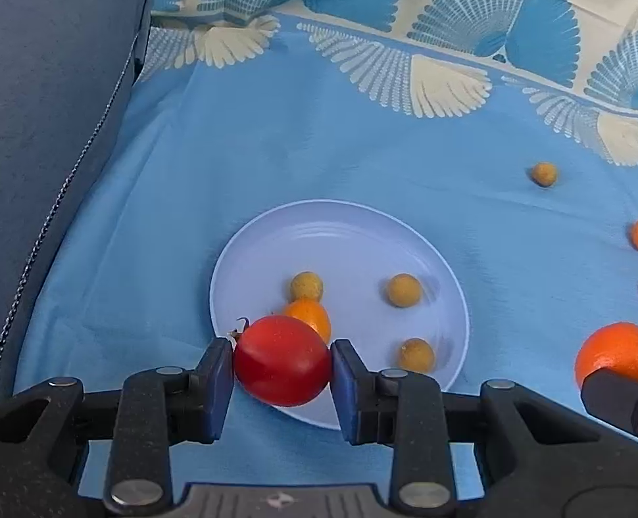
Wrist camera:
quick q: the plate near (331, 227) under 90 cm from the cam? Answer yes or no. Yes.
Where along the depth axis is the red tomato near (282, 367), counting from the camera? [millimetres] 138 mm.
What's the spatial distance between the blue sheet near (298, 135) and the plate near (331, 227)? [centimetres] 12.4 cm.
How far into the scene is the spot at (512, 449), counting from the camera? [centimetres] 7.3 cm.
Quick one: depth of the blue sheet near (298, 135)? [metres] 0.478 m.
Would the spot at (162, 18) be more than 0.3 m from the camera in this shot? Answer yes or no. Yes.
